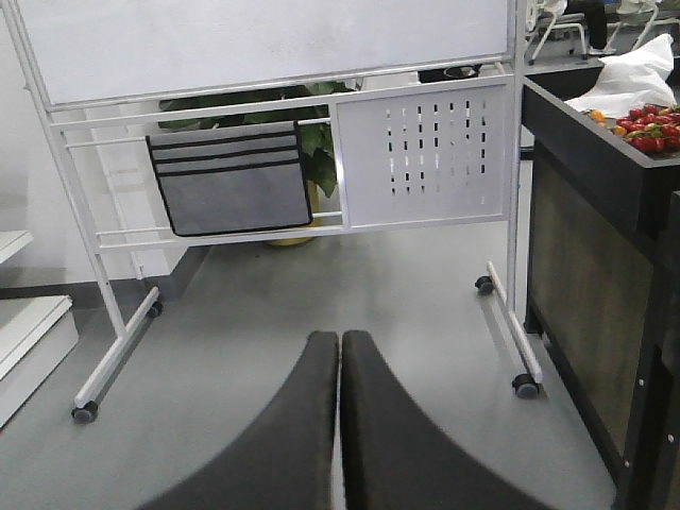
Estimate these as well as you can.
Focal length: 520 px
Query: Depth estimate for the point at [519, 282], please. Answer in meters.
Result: 1.792 m
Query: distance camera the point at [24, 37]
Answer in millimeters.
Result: 1264 mm
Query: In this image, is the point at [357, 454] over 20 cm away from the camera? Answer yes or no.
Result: no
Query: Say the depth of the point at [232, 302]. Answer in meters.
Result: 1.939 m
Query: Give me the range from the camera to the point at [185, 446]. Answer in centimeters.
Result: 133.4 cm
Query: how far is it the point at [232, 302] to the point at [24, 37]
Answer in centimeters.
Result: 104.8 cm
